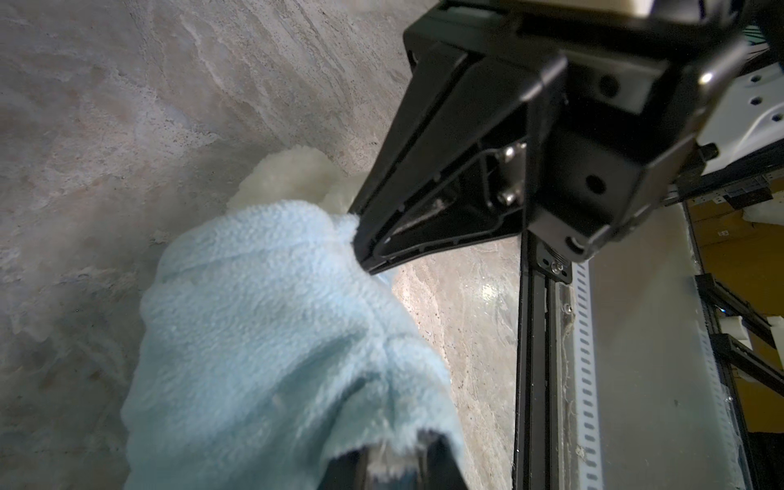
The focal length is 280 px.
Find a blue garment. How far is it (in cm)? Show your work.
Pixel: (290, 370)
Edge pixels: (140, 352), (423, 339)
Size in the image = √((423 - 140)² + (352 - 339)²) = 283 px
True size ≈ 8.0 cm
Distance from the camera = focal length × true size / size in the image = 280 × 8.0 / 283 = 7.9 cm
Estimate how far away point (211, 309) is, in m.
0.075
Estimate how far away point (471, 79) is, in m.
0.082
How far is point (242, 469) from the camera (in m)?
0.069
